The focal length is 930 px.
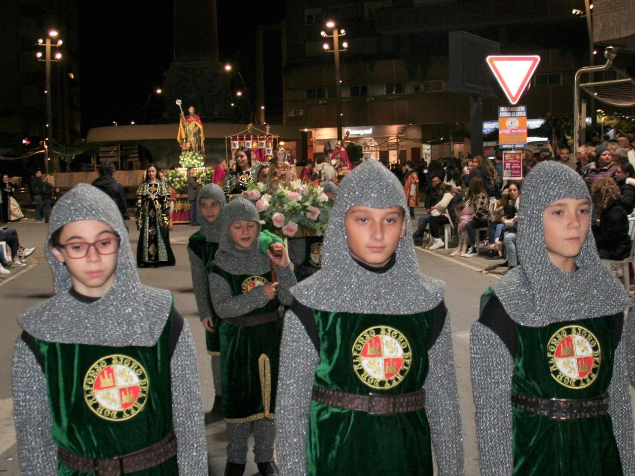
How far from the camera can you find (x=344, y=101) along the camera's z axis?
71858mm

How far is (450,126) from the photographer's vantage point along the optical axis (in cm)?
6054

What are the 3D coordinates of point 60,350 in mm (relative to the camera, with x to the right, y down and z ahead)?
(-796, 348, 2866)

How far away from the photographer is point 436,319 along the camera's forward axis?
319 centimetres

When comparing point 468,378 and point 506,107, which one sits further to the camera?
point 506,107

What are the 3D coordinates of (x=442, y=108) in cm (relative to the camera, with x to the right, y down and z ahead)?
(904, -939, 6746)

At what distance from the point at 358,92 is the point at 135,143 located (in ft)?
90.6

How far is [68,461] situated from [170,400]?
1.21ft

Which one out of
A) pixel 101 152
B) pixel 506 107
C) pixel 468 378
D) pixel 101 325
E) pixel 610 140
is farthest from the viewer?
pixel 101 152

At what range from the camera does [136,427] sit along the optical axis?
9.50ft

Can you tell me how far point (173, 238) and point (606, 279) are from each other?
73.4ft

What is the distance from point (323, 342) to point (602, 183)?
10348 mm

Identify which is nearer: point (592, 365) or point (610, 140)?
point (592, 365)

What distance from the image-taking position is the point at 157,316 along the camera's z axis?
9.67 ft

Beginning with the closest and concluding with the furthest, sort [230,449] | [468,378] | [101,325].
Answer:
[101,325], [230,449], [468,378]

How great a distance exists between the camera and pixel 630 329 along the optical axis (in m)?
3.69

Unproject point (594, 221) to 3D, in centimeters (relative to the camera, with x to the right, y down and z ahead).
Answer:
(394, -24, 1318)

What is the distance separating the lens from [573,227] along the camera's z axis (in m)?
3.13

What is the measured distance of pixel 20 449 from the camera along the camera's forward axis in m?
2.93

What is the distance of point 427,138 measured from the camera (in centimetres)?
6548

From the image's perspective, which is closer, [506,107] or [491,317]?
[491,317]

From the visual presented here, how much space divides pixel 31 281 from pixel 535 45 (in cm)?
5225

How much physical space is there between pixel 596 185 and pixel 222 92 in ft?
104
